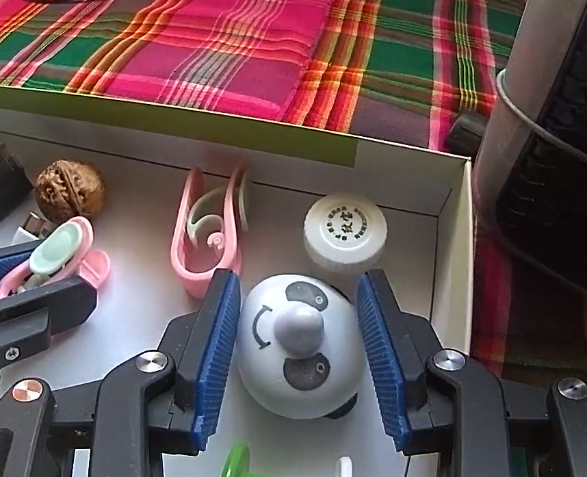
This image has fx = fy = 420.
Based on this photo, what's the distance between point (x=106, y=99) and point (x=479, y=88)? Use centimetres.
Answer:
18.3 cm.
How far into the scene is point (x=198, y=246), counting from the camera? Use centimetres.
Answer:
13.6 cm.
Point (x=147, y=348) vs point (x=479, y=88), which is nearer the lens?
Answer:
Point (x=147, y=348).
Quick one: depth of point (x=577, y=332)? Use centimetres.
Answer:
13.0 cm.
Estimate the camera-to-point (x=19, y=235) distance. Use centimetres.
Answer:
13.3 cm.
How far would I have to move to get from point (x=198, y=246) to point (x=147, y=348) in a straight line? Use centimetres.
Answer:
3.9 cm.
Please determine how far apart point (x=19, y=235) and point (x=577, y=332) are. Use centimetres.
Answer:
21.1 cm.
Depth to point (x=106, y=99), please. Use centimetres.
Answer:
14.2 cm.
